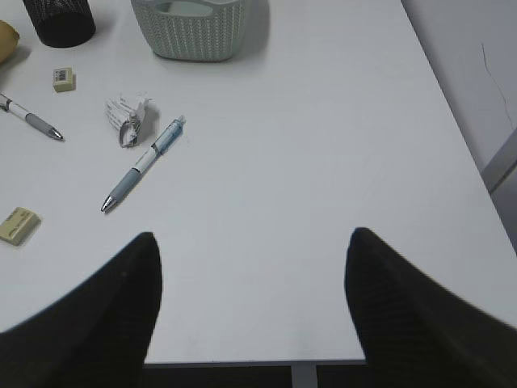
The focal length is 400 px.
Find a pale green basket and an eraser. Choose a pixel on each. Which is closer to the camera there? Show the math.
Pale green basket: at (187, 30), depth ~ 49.0 cm
Eraser: at (22, 220), depth ~ 36.9 cm
Comparison: 36.9 < 49.0
Closer to the camera: eraser
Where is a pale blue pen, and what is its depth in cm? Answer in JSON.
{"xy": [174, 129], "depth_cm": 45.1}
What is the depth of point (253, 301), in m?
0.34
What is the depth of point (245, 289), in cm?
34.7
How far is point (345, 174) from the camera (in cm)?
42.7
